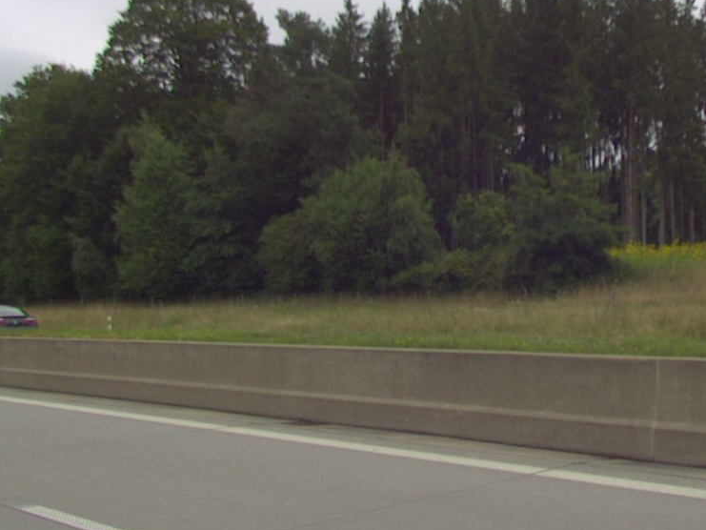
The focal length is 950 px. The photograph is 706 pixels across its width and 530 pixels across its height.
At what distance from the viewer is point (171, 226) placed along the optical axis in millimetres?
77543

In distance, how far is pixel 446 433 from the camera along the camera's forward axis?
35.6ft

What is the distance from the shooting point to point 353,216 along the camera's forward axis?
5921 centimetres

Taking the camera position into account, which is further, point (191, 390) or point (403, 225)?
point (403, 225)

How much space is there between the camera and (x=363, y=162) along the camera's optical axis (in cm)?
7497

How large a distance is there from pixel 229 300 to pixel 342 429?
201ft

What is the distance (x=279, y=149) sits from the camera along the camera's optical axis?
6894cm

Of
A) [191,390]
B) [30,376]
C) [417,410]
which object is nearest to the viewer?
[417,410]

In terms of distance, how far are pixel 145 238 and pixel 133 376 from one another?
199ft

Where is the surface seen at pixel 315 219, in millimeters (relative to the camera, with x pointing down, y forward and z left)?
(-2856, 62529, 2313)

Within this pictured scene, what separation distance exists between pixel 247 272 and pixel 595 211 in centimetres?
3032

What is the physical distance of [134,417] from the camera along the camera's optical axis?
45.2 ft

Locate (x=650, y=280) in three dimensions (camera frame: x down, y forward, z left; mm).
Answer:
(804, 49482, -15906)

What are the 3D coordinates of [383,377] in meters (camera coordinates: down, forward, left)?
(1.35, 11.79, -0.39)

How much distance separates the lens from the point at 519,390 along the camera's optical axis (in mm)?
10157

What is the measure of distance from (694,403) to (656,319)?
87.9ft

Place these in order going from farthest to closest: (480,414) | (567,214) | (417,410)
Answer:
(567,214)
(417,410)
(480,414)

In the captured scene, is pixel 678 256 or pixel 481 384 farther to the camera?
pixel 678 256

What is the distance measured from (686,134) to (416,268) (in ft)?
80.8

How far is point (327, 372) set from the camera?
1262cm

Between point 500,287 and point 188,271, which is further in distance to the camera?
point 188,271

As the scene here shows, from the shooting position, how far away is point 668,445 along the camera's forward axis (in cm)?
868

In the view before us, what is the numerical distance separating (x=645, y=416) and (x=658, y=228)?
2641 inches
